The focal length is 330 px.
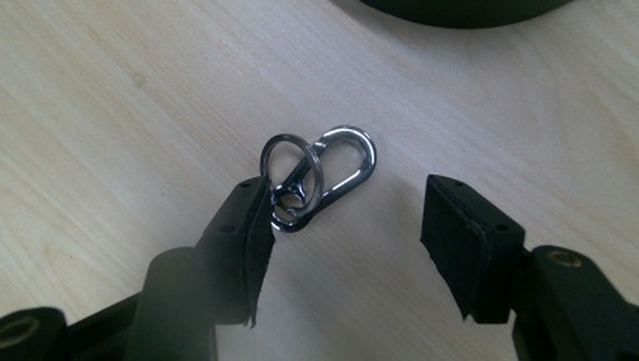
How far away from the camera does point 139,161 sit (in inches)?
5.28

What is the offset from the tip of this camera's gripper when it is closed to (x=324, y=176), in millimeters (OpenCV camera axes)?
(-7, -8, 15)

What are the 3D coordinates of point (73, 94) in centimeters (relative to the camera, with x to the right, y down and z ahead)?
(-10.4, -3.6, 13.7)

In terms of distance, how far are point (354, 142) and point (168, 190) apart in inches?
3.07

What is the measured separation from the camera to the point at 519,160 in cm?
12.1

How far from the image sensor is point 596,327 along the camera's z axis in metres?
0.050

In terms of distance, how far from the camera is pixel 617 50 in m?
0.118

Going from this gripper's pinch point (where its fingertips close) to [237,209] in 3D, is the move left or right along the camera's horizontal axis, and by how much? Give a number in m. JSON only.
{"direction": "left", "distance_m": 0.029}

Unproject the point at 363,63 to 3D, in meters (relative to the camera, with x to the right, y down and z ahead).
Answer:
(0.017, -0.045, 0.126)

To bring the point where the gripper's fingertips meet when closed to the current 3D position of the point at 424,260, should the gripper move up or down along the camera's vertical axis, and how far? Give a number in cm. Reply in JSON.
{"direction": "down", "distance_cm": 2.4}

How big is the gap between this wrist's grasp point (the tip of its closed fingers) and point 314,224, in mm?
22

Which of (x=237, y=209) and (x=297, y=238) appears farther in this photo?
(x=297, y=238)

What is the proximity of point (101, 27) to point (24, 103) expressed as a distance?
4.6 cm

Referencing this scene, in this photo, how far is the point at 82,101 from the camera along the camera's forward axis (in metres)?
0.137

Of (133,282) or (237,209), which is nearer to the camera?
(237,209)

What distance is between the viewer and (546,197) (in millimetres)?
120

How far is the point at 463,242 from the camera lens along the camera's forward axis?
76 millimetres

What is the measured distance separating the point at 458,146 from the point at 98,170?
145 mm

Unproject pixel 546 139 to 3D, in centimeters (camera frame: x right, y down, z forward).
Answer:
(8.4, -1.5, 12.0)

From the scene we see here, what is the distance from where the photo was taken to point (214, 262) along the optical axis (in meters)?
0.069

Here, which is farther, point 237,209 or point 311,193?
point 311,193

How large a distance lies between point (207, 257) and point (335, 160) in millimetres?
69

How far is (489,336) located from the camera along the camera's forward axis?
0.402 feet

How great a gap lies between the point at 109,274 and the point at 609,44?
213mm

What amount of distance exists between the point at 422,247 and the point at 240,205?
0.247 feet
